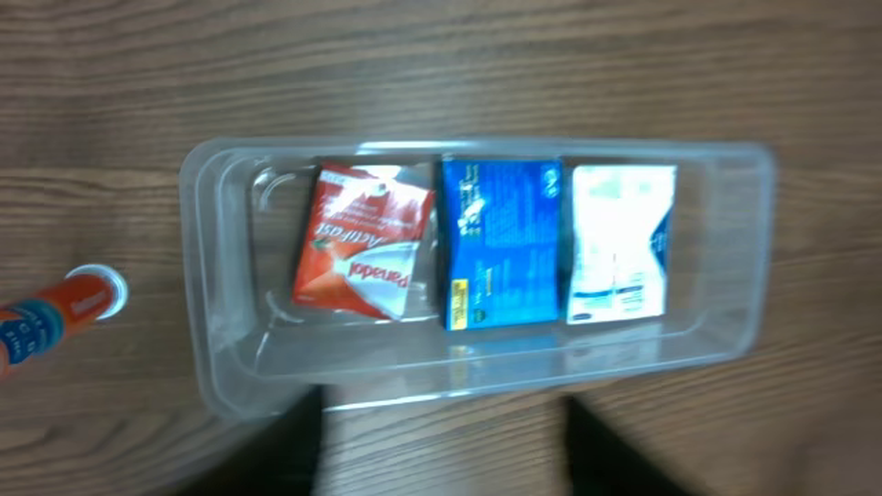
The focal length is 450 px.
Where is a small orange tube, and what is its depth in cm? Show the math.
Position in the image: (40, 320)
Edge pixels: (41, 291), (67, 337)
Span in the image = √((67 − 41)² + (337 − 291)²) = 53 px
Actual span ≈ 2.5 cm
Distance from the camera = focal length × actual span / span in the image = 450 × 2.5 / 53 = 21.2 cm
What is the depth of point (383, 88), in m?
0.297
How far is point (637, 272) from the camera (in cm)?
31.1
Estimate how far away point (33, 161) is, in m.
0.257
